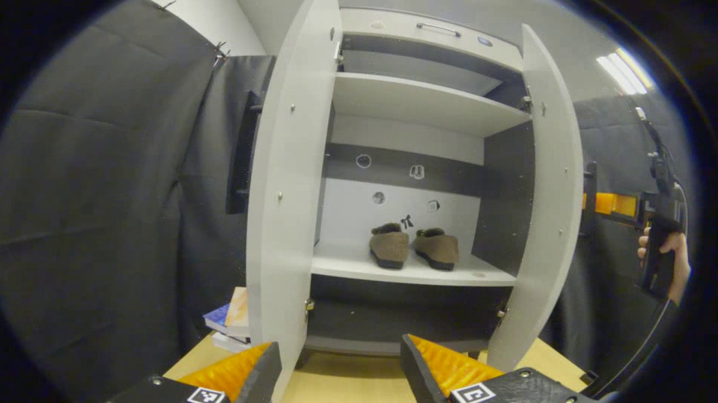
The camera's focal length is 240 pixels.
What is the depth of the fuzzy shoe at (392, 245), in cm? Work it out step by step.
Real size ≈ 8.9 cm
Edges: (370, 245), (408, 245)
Size in the image = 408 - 370 = 38 px
Distance = focal length × real size / size in the image = 240 × 8.9 / 38 = 56.2 cm
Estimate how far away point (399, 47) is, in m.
0.444
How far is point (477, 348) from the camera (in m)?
0.427
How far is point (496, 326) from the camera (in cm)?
45.6
